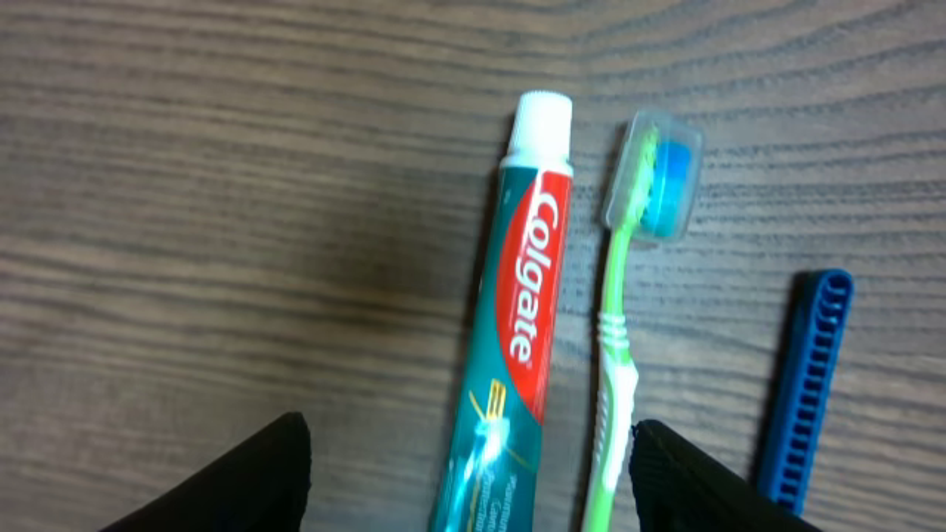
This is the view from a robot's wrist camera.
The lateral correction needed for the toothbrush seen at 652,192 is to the right.
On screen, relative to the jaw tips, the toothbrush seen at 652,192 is higher.
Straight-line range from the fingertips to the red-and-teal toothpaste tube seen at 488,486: 4.9cm.
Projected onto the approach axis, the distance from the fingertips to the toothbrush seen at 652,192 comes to 5.9cm.
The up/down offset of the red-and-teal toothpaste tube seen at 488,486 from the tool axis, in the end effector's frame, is 4.3cm down.
